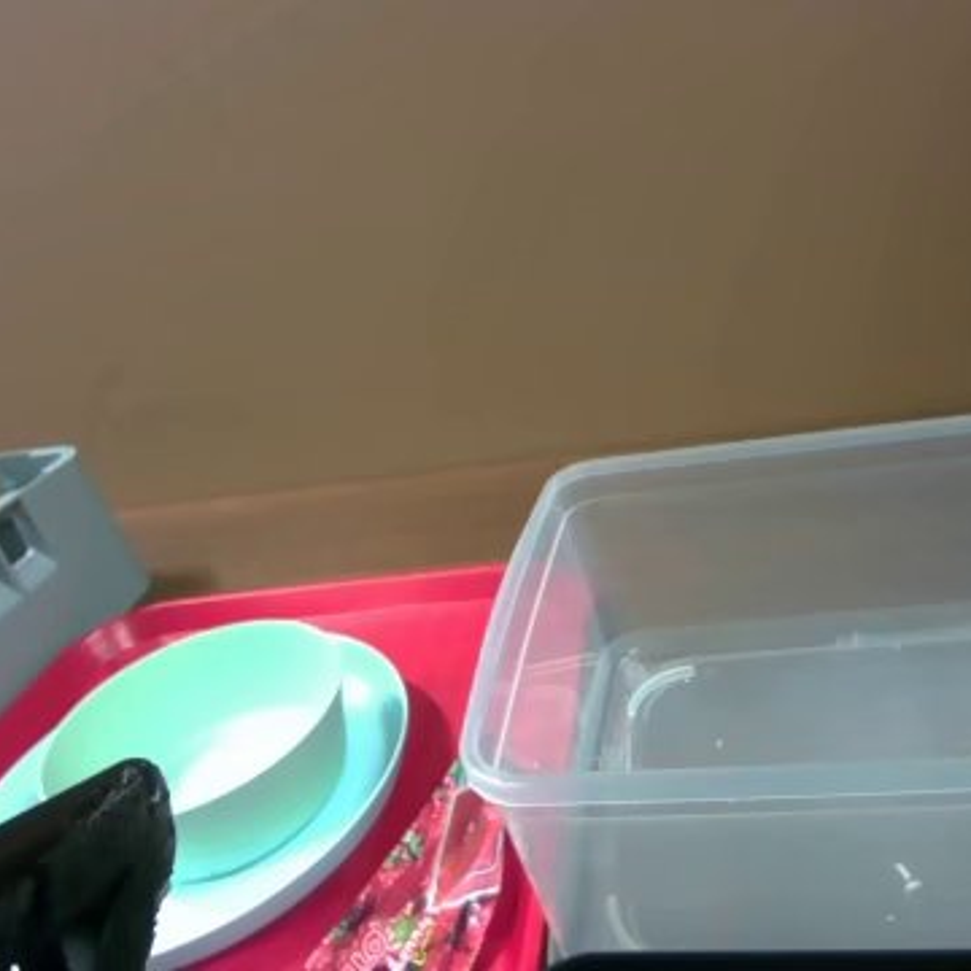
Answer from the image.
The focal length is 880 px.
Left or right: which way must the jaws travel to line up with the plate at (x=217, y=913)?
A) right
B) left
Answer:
B
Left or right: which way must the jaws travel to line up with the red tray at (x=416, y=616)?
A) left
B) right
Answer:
A
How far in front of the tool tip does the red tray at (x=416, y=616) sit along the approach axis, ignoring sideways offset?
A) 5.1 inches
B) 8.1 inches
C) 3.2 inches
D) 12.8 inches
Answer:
D
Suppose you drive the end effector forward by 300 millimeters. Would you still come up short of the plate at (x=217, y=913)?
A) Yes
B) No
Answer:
B
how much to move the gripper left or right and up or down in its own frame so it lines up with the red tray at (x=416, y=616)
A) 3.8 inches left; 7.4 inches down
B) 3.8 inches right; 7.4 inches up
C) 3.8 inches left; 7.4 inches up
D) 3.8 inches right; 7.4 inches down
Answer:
A
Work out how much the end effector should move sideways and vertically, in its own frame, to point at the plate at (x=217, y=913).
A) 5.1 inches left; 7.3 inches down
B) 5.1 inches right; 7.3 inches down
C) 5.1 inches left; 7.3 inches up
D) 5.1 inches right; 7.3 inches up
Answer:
A
